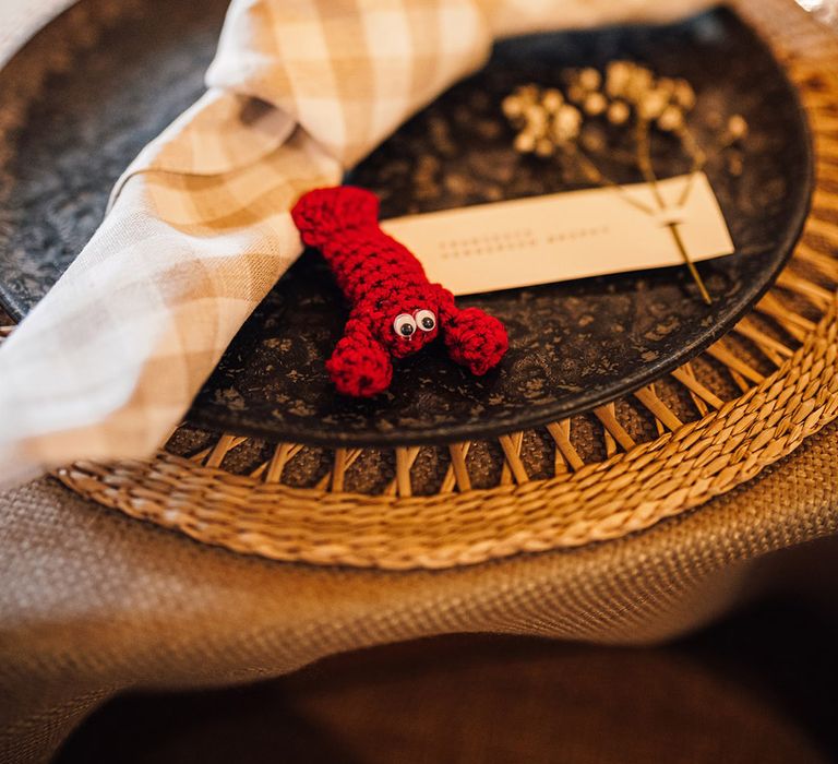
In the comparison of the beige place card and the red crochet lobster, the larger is the beige place card.
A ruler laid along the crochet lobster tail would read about 25 millimetres.
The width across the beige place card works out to 25 millimetres.
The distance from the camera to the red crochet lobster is 297 millimetres.
